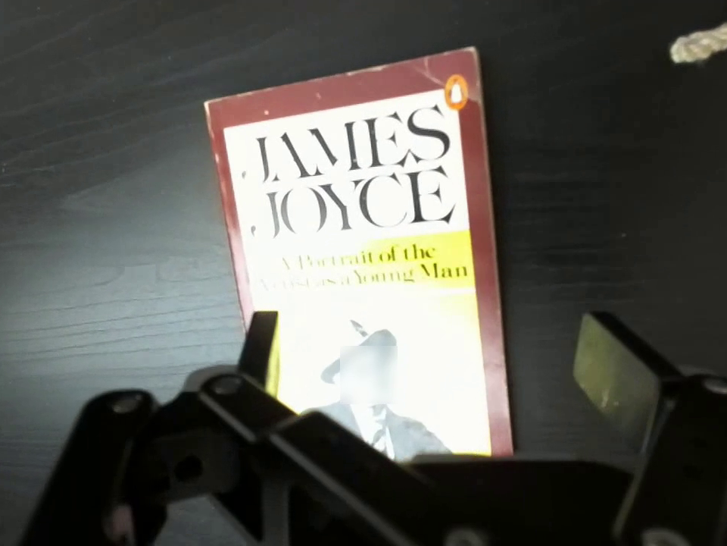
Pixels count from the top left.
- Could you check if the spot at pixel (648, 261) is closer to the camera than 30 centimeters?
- yes
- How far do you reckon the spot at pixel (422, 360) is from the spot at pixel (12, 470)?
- As the crow flies, the spot at pixel (422, 360) to the spot at pixel (12, 470) is 24.4 centimeters.
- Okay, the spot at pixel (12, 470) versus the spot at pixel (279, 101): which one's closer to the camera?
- Between the spot at pixel (12, 470) and the spot at pixel (279, 101), the one that comes first in depth is the spot at pixel (279, 101).
